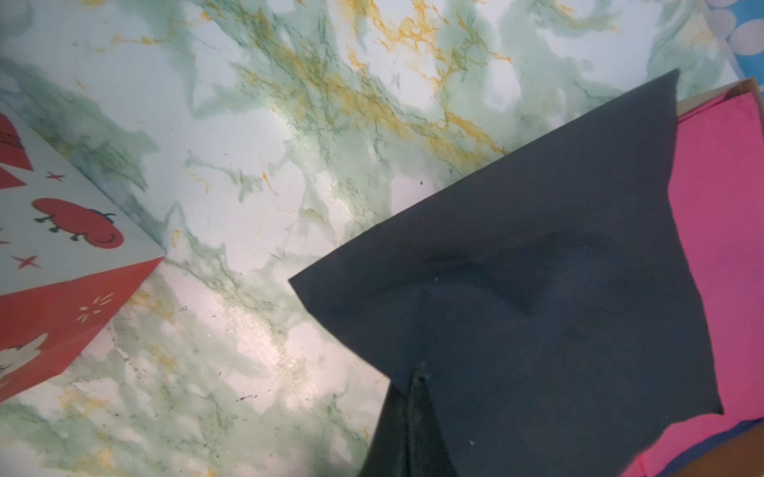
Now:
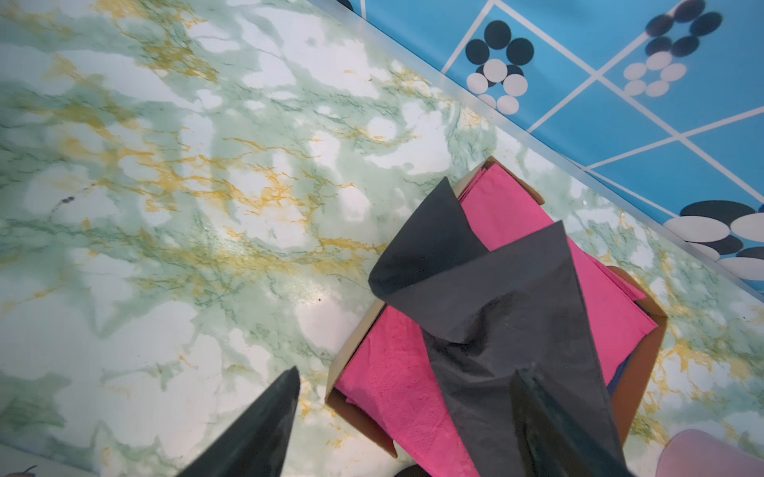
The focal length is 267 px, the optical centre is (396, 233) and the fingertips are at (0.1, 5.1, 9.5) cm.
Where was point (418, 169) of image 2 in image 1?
[596, 75]
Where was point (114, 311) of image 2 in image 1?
[212, 94]
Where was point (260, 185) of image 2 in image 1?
[403, 12]
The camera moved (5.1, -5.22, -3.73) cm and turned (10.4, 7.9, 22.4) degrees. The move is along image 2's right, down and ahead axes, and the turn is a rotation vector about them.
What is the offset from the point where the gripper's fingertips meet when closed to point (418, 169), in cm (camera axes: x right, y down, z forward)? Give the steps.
In image 1: (596, 75)
Lens distortion: small
Without the rotation = (596, 75) rotated by (-10.4, -7.9, -22.4) degrees = (476, 96)
Disparity in y = 96 - 169 = -73 px
Pixels from centre = 96 - 233 = -137 px
Depth = (focal length * move down - pixels from centre * move ahead) / disparity = (267 * (-5.22) - (-137) * (-3.73)) / (-73) = (-1393.74 - 511.01) / (-73) = -1904.75 / (-73) = 26.1 cm
Right of the camera ≈ 2.1 cm
Down from the camera ≈ -5.8 cm
Offset = (right, down, depth) - fingertips = (2.1, -5.8, 26.1) - (0.1, 5.1, 9.5) = (2.0, -10.9, 16.6) cm
Would the fingertips close on that exact spot? no
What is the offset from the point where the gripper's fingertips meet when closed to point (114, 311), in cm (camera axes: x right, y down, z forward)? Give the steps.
In image 1: (212, 94)
Lens distortion: small, but non-square pixels can throw off triangulation
Depth by eye ≈ 19.9 cm
Right of the camera ≈ -21.2 cm
Down from the camera ≈ 5.4 cm
Offset = (right, down, depth) - fingertips = (-21.2, 5.4, 19.9) - (0.1, 5.1, 9.5) = (-21.3, 0.3, 10.4) cm
Would the fingertips close on that exact spot? no
